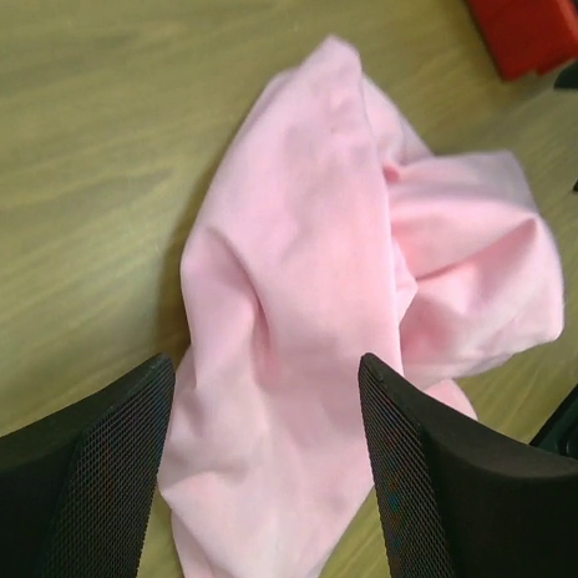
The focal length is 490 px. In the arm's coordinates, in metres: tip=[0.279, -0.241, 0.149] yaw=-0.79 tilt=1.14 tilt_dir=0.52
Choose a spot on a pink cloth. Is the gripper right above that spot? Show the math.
Pink cloth: pixel (343, 242)
Where the gripper would land: (153, 381)
Error right in the picture ≈ 0.069 m
Error up in the picture ≈ 0.065 m
Picture right, in the arm's axes = (cos(yaw), sin(yaw)) = (cos(-0.79), sin(-0.79)) = (0.704, -0.710)
Picture up, in the arm's axes = (-sin(yaw), cos(yaw)) = (0.710, 0.704)
Move = error right * picture right + error up * picture up = 0.069 * (0.704, -0.710) + 0.065 * (0.710, 0.704) = (0.095, -0.003) m
New position = tip + move = (0.279, -0.241) + (0.095, -0.003) = (0.374, -0.244) m
Length of the move = sqrt(0.095^2 + (-0.003)^2) = 0.095 m
Lined up (within 0.02 m)? 0.095 >= 0.02, so no
